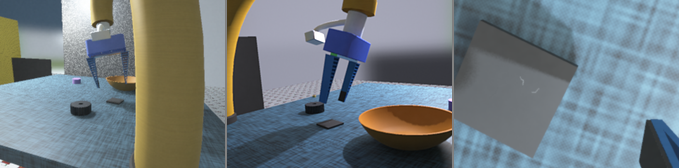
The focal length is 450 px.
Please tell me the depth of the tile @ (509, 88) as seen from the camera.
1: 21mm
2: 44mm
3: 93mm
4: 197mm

4

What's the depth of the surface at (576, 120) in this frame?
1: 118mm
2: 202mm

2

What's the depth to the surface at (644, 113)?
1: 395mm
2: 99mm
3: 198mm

3

